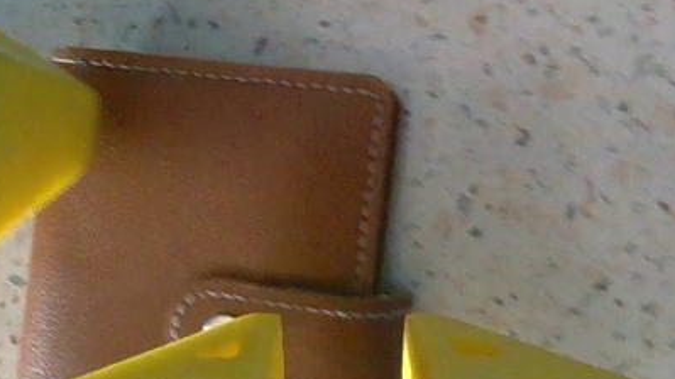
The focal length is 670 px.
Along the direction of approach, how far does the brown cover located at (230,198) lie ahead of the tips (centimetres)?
4.1 centimeters.
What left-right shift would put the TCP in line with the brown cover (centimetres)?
2.2 centimeters to the left.
